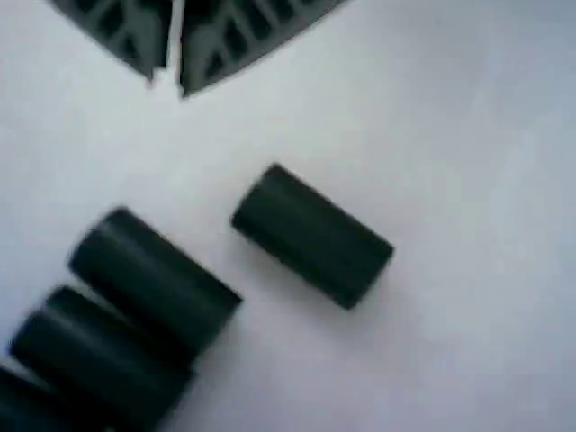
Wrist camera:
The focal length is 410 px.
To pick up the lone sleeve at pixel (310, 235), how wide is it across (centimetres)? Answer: 3.8 centimetres.
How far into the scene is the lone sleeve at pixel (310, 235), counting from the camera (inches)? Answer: 7.4 inches.
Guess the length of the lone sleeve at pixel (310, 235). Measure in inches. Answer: 2.8 inches.
